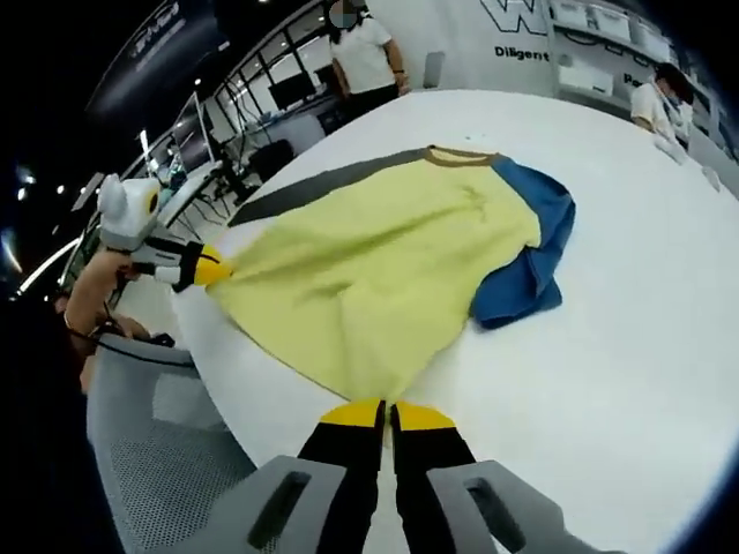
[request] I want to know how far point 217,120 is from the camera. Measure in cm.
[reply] 358.1 cm
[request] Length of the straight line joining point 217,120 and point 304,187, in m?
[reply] 6.031 m
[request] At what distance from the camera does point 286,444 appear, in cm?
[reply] 17.2 cm
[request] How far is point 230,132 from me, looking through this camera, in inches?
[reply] 155.6 in
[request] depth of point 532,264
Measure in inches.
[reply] 7.4 in
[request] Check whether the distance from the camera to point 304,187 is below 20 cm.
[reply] no
